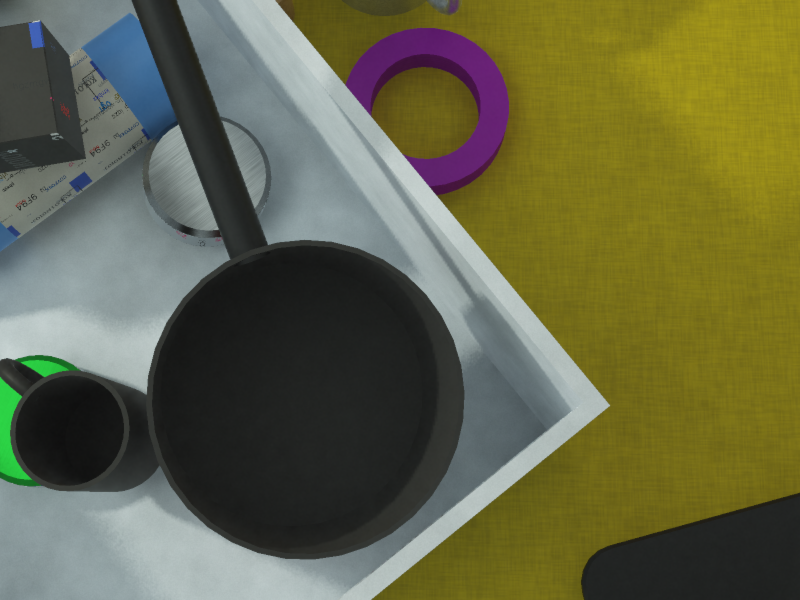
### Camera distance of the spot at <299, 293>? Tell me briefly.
74.5 cm, roughly.

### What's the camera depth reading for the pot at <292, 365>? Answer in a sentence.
That's 74.2 cm.

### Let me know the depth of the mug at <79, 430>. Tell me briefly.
Maybe 78.1 cm.

